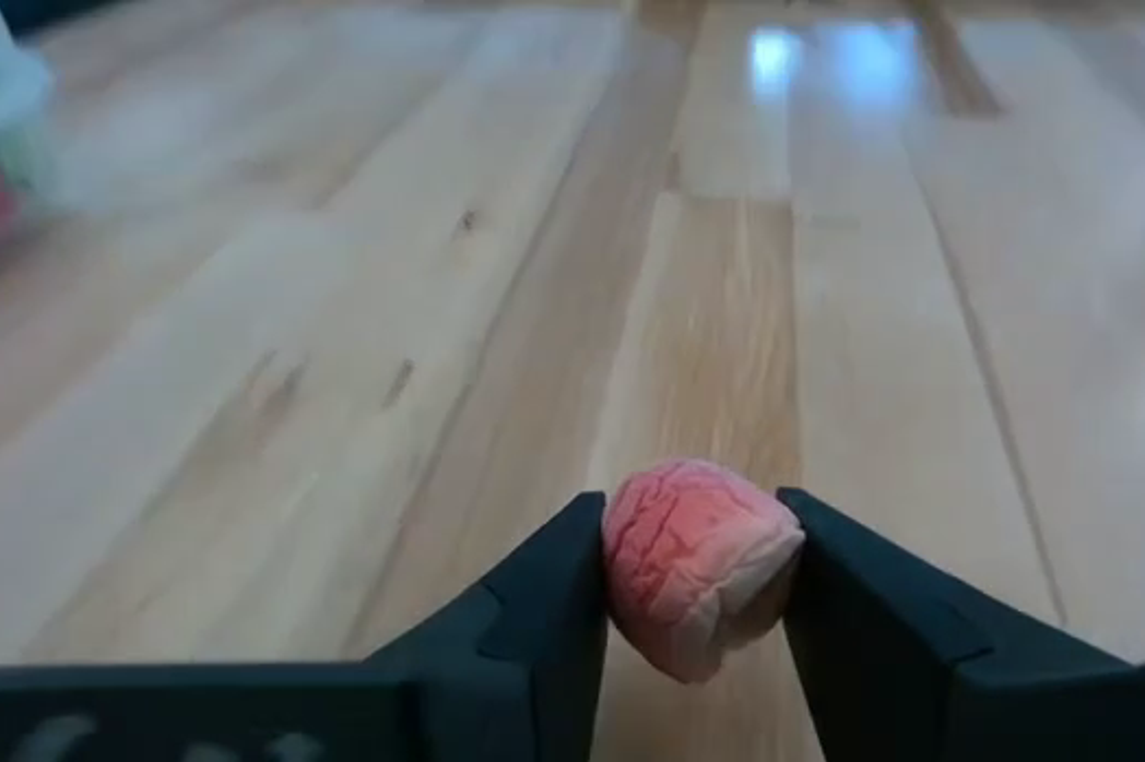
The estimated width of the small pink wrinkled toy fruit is 2.6 centimetres.
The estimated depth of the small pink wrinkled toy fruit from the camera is 8.6 centimetres.
